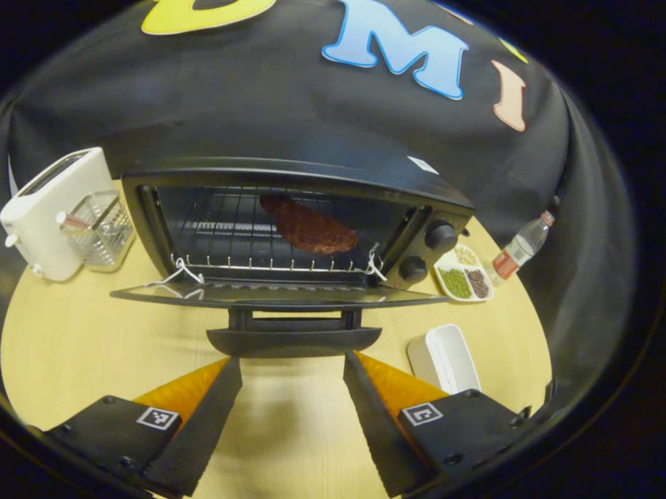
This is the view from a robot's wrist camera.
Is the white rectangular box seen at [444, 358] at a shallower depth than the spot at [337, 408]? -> no
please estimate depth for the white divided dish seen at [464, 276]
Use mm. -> 392 millimetres
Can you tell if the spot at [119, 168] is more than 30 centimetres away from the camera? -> yes
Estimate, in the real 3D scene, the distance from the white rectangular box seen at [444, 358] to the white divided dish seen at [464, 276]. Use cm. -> 19.2 centimetres
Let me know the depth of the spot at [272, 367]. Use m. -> 0.208 metres
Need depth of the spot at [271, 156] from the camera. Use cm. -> 16.1 centimetres
